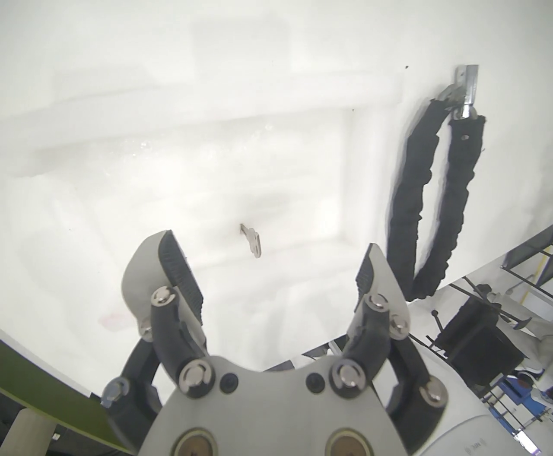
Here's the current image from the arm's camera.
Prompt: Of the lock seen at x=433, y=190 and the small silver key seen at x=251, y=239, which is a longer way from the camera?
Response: The lock

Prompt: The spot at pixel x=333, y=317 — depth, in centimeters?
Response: 30.8cm

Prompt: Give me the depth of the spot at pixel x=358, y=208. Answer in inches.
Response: 9.0in

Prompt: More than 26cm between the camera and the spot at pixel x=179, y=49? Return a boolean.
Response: False

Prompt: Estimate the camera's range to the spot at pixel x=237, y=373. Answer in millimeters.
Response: 61mm

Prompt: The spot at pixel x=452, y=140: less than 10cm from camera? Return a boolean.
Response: False

